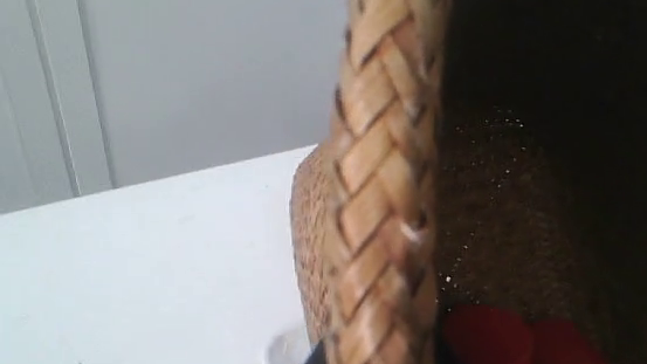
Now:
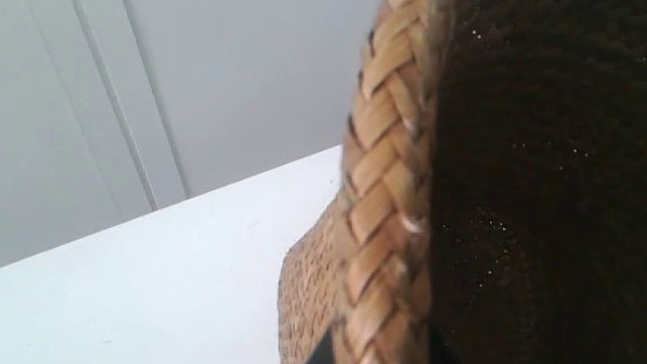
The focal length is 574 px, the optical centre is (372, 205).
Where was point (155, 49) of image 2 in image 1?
[100, 39]
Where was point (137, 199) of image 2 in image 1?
[59, 184]
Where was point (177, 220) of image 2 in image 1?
[98, 210]
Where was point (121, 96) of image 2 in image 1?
[58, 79]
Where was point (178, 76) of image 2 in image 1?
[119, 68]
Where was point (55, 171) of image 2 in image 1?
out of view
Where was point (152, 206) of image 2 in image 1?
[74, 193]
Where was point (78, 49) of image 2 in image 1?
[23, 28]
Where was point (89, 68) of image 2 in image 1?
[30, 48]
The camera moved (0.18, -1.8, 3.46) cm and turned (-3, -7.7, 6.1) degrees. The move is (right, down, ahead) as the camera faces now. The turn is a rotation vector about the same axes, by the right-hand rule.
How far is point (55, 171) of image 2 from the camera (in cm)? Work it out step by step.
Same point in image 1: out of view, so can't triangulate
Depth by eye ≈ 53.5 cm
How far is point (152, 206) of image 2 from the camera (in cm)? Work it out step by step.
Same point in image 1: (74, 193)
Lens distortion: small
Corrected for the turn = (74, 193) rotated by (3, 7.7, -6.1) degrees = (165, 190)
Shift in y = 190 − 206 = -16 px
Pixels from centre = 190 − 205 = -15 px
Depth = (focal length × move down − pixels from centre × move ahead) / shift = (574 × (-1.8) − (-15) × 3.46) / (-16) = (-1033.2 − (-51.9)) / (-16) = -981.3 / (-16) = 61.3 cm
